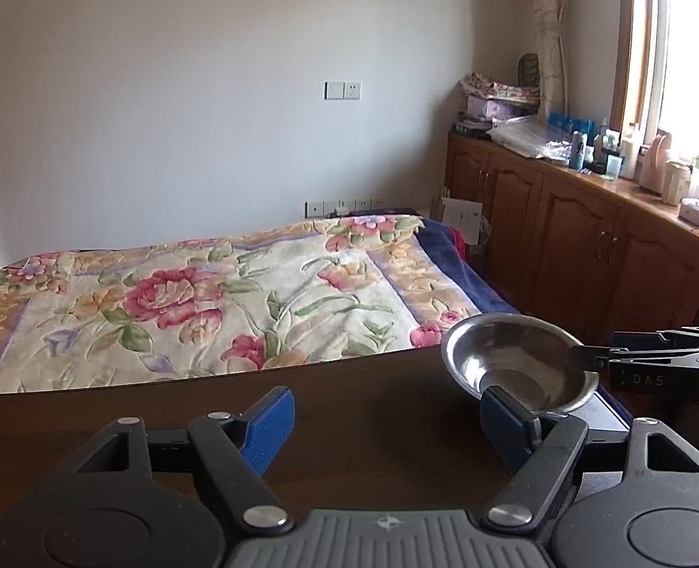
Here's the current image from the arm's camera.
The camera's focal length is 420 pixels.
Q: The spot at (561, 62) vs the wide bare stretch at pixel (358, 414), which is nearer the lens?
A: the wide bare stretch at pixel (358, 414)
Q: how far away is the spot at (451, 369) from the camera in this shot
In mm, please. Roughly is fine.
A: 307 millimeters
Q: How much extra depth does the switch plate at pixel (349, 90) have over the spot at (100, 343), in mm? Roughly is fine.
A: 1051 millimeters
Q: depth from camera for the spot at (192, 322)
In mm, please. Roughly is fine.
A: 882 millimeters
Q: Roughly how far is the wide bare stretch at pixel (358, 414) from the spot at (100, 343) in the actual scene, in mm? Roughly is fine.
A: 737 millimeters
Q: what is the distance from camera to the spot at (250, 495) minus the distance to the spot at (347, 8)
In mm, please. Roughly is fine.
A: -1575 millimeters
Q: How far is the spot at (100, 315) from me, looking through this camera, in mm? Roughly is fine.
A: 883 millimeters
